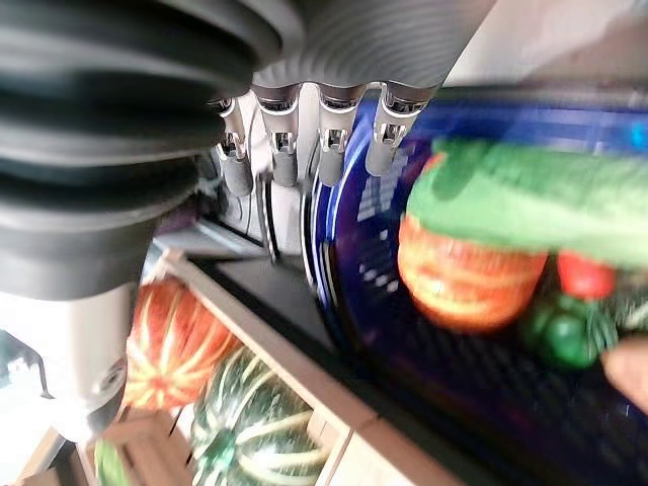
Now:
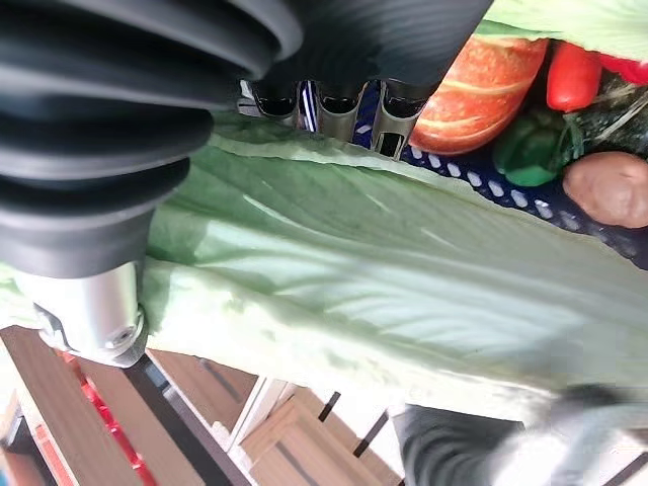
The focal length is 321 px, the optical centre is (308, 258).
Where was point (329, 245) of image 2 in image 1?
out of view
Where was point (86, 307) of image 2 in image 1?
on the gripper
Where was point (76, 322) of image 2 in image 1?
on the gripper
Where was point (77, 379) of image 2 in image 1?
out of view
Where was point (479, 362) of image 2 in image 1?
out of view
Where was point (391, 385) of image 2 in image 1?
out of view
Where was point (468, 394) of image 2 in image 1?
out of view
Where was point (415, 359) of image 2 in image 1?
out of view
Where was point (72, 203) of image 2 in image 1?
on the gripper
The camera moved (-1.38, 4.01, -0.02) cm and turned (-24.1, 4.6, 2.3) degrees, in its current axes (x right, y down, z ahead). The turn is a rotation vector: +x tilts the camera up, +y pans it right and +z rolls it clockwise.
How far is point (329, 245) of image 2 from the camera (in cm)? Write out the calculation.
In image 1: out of view, so can't triangulate
Depth ~ 9.4 cm
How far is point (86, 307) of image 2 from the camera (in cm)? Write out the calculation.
In image 1: it moves with the camera, so can't triangulate
Depth ~ 7.3 cm
